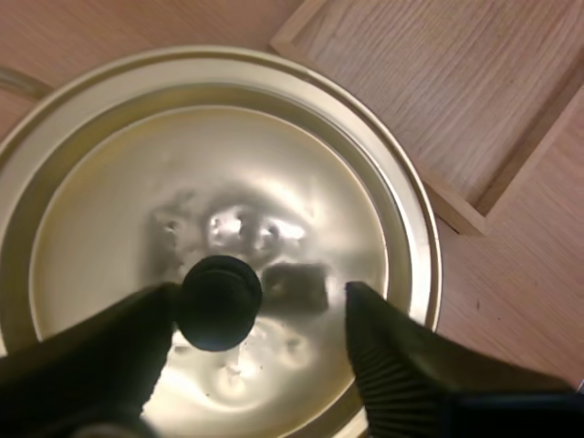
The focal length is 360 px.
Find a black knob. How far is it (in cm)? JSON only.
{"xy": [217, 301], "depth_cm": 11.5}
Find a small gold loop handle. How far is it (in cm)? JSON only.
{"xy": [15, 81], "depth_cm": 17.7}
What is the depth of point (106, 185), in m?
0.131
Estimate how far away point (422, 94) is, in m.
0.210
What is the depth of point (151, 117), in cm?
12.8
